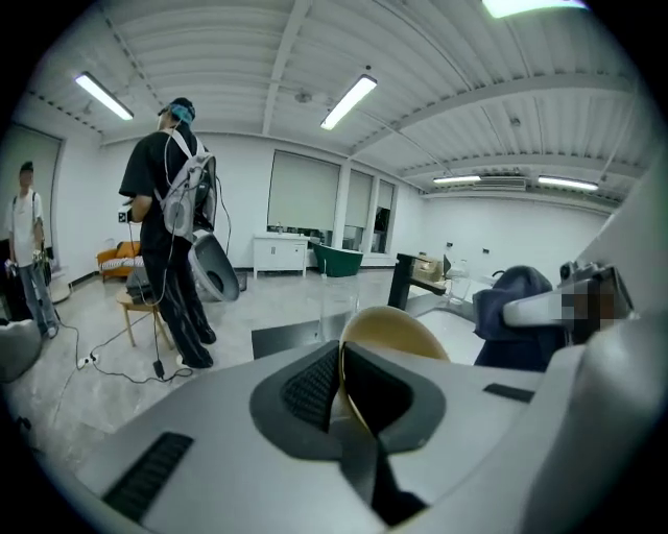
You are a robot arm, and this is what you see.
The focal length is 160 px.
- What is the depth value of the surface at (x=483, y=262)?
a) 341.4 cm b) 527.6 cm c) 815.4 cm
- a)
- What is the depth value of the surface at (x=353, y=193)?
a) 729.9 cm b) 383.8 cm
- b)
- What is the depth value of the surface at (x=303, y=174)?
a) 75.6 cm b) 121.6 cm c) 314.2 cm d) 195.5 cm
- c)
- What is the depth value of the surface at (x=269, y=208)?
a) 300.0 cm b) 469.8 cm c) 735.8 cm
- a)
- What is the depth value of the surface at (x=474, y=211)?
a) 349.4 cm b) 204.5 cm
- a)
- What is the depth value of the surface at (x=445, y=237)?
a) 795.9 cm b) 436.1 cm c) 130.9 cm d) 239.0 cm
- b)
